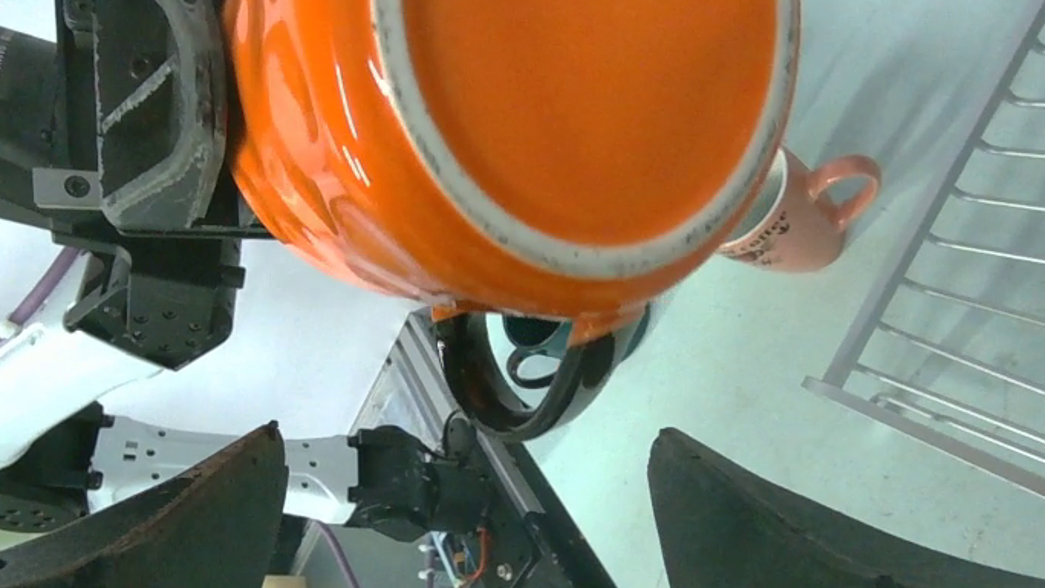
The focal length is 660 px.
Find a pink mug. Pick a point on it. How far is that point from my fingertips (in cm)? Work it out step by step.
Where the fingertips would meet: pixel (466, 436), depth ~ 14.9 cm
Pink mug: pixel (790, 235), depth ~ 36.9 cm
Ahead = object depth - fingertip depth = 36.9 - 14.9 = 22.0 cm
Right of the fingertips ~ 18.0 cm
Down from the fingertips ~ -8.8 cm
Straight-line distance = sqrt(ahead**2 + right**2 + down**2) = sqrt(22.0**2 + 18.0**2 + (-8.8)**2) = 29.8 cm
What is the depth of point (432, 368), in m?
0.792
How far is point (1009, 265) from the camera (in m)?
0.333
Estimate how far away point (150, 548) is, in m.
0.085
